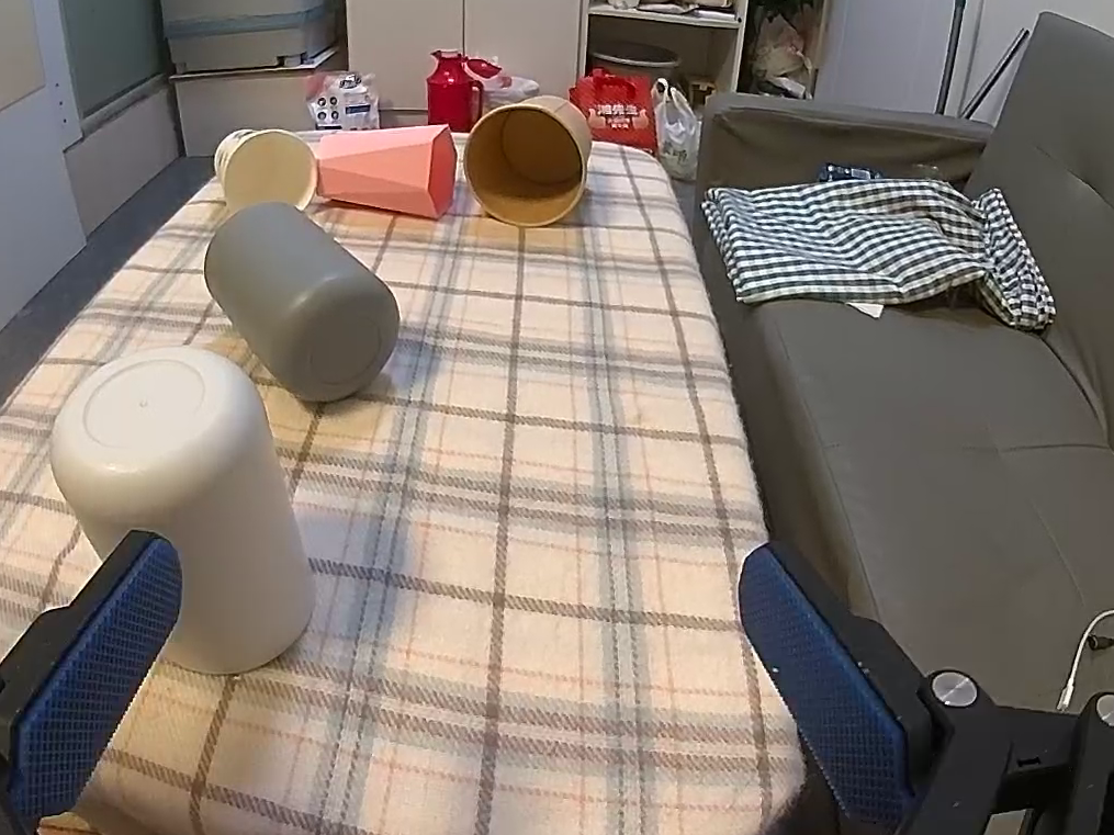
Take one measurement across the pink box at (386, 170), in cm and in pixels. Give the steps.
True size ≈ 5.9 cm
Opposite edges: (386, 130), (386, 210)
Size in pixels = 210 - 130 = 80 px
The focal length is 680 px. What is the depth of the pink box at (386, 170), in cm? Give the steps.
Depth = focal length · true size / size in pixels = 680 · 5.9 / 80 = 50.2 cm
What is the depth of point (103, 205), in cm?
165.9
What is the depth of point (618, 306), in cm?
39.6
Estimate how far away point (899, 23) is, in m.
1.322
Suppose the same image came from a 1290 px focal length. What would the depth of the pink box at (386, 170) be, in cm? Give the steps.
Depth = focal length · true size / size in pixels = 1290 · 5.9 / 80 = 95.1 cm
